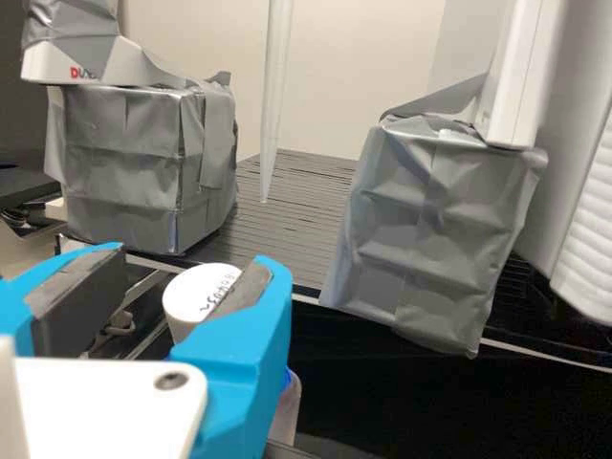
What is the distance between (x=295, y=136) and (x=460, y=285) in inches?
21.69

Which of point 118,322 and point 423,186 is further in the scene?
point 118,322

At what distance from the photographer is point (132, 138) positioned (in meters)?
0.273

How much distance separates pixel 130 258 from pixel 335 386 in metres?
0.179

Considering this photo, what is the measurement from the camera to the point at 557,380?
26.3cm

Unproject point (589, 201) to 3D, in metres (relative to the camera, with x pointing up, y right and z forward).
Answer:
(0.014, 0.136, 0.202)

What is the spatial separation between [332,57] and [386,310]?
1.764ft

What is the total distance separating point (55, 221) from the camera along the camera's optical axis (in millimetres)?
363

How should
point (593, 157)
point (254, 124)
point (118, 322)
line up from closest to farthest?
point (593, 157) → point (118, 322) → point (254, 124)

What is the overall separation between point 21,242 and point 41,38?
179 millimetres

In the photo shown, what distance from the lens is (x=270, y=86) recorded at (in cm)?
22.2

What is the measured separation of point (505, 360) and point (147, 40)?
78.1cm

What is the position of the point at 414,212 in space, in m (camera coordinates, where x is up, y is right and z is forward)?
(0.009, 0.057, 0.218)

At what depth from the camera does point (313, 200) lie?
468mm

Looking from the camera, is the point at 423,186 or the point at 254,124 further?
the point at 254,124

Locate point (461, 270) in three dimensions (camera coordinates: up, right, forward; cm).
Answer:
(-2.1, 8.3, 22.2)

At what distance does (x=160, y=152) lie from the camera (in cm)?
27.1

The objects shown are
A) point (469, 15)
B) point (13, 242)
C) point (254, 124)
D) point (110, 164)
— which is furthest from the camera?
point (254, 124)

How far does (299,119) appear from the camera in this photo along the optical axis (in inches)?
28.34

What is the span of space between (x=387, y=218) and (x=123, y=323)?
352 mm

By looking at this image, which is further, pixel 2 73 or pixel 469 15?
pixel 2 73

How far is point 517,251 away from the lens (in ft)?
0.862

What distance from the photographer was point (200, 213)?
31.4cm
